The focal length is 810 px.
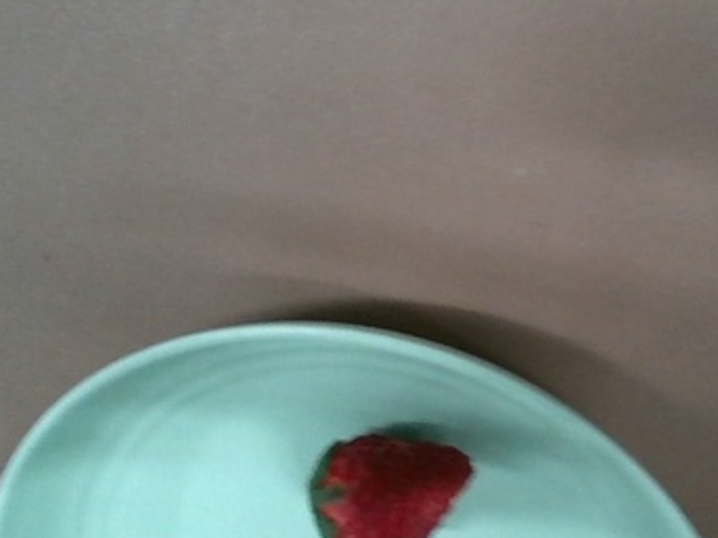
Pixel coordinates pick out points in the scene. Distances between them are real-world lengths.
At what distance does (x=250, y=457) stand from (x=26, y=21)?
119 mm

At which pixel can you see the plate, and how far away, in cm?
(191, 405), 21.3 cm

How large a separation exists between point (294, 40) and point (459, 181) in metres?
0.048

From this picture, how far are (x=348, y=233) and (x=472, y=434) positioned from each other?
57mm

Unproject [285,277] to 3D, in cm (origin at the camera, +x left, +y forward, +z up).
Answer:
(1.7, 20.2, -0.2)

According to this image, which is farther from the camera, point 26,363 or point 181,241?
point 26,363

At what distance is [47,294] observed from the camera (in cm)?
22.3

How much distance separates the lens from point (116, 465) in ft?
0.736

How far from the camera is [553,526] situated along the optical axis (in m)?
0.199

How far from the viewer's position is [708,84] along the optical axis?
6.38 inches

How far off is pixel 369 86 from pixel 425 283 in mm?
47

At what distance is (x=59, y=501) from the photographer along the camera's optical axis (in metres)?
0.225

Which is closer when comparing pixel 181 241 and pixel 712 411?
pixel 712 411

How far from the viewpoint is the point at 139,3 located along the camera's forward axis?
0.622 feet

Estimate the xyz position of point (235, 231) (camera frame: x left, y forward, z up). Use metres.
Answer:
(0.029, 0.202, 0.009)

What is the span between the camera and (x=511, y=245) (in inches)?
7.26

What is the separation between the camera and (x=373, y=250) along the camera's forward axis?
194mm

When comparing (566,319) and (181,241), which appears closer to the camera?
(566,319)
